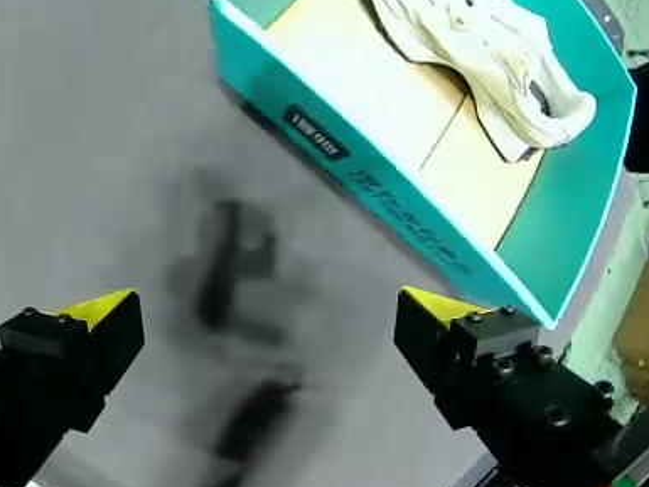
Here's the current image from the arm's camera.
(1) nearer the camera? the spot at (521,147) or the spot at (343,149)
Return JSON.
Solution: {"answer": "spot at (343,149)"}
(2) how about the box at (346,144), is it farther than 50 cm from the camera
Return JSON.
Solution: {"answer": false}
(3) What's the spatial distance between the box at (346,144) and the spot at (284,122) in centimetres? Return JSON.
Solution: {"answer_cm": 8.1}
